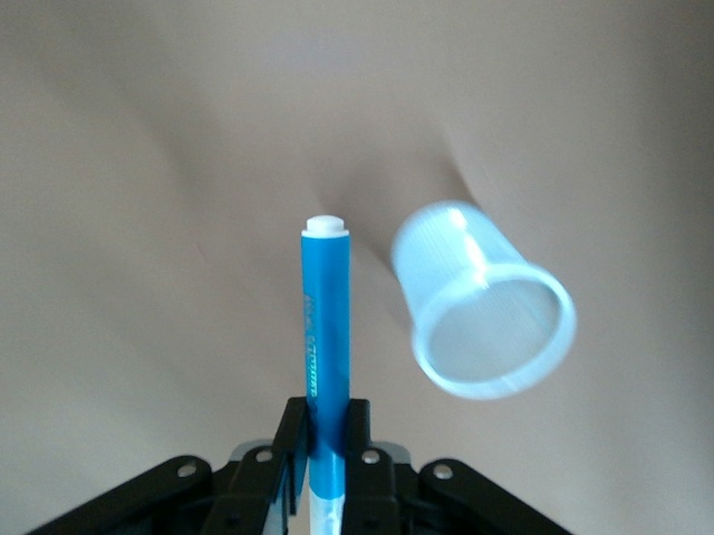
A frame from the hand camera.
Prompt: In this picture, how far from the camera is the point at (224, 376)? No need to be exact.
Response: I'd say 35 cm.

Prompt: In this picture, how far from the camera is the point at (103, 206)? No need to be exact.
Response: I'd say 27 cm.

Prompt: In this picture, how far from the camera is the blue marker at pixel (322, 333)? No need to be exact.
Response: I'd say 14 cm.

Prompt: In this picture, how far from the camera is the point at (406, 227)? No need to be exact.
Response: I'd say 30 cm.

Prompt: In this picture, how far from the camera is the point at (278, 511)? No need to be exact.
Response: I'd say 10 cm.

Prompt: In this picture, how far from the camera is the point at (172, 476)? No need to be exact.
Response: I'd say 11 cm.

